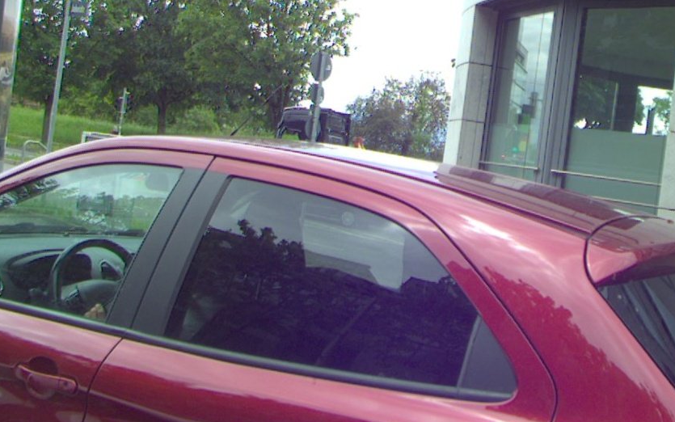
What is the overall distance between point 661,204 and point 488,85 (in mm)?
2286

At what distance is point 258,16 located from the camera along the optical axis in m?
31.1

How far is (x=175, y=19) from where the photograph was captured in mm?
40289

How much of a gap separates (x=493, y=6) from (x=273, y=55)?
81.9 feet

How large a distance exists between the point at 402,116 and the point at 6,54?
85.7 ft

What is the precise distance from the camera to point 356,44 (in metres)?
35.7

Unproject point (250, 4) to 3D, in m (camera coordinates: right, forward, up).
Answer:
(-3.57, 32.69, 8.17)

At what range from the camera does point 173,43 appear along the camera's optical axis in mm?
40288

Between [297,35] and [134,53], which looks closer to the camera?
[297,35]

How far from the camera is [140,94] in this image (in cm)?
4341

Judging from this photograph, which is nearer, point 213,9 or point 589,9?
point 589,9

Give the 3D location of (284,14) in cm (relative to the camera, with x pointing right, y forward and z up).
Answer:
(-215, 3205, 762)

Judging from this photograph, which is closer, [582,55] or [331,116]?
[582,55]

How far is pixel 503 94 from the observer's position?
23.4ft

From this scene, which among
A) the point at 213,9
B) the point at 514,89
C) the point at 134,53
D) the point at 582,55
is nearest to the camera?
the point at 582,55

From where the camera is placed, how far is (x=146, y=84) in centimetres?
4006

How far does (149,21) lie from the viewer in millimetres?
42535

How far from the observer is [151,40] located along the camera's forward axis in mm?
40145

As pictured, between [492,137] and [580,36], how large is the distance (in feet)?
4.52

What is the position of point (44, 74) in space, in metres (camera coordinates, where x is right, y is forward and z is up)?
(-13.84, 38.90, 6.29)

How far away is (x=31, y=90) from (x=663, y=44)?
36.5 metres

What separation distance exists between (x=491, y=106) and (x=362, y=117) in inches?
1315

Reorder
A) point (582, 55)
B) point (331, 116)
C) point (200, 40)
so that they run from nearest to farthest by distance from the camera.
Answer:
1. point (582, 55)
2. point (331, 116)
3. point (200, 40)
